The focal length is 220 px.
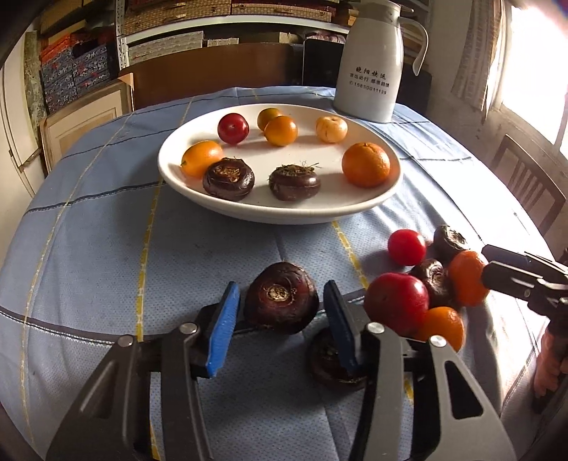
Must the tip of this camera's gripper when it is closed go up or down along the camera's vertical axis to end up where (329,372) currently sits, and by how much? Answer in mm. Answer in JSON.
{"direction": "down", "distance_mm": 34}

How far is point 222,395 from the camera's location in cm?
9.2

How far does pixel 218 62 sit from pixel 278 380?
1.178 meters

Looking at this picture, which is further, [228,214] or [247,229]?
[247,229]

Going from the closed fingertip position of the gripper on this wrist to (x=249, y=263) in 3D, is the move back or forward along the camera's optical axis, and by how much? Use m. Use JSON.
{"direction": "forward", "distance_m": 0.020}

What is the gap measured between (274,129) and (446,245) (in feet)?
0.701

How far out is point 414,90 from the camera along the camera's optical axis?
0.989 metres

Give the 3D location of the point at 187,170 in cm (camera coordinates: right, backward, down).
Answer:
(-8.2, -17.4, -5.5)

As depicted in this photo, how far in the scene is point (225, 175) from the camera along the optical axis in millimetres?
164

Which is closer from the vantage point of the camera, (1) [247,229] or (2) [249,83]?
(1) [247,229]

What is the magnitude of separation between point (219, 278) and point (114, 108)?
44.64 inches

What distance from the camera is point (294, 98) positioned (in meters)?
0.437

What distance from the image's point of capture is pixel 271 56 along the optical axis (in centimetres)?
83.1

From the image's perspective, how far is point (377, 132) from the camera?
0.343 meters

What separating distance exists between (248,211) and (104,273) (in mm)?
132

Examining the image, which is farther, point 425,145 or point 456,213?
point 425,145

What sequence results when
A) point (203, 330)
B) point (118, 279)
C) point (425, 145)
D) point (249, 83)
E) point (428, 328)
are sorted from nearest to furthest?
point (203, 330), point (428, 328), point (118, 279), point (425, 145), point (249, 83)

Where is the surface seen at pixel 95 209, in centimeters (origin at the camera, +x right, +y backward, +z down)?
(-20.5, -17.7, -2.6)

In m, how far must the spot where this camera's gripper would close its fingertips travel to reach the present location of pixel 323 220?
0.054

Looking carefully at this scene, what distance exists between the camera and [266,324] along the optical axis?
4.25 inches

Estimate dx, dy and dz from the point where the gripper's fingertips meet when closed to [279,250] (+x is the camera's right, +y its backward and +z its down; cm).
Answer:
(-0.1, -2.9, -2.2)

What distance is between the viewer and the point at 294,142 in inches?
10.28

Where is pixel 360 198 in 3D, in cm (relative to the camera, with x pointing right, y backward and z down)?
(7.2, -18.5, -3.1)

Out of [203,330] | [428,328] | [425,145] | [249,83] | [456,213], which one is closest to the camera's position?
[203,330]

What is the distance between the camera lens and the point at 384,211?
19.5 centimetres

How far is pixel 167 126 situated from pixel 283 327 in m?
0.377

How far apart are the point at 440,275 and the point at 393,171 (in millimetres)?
109
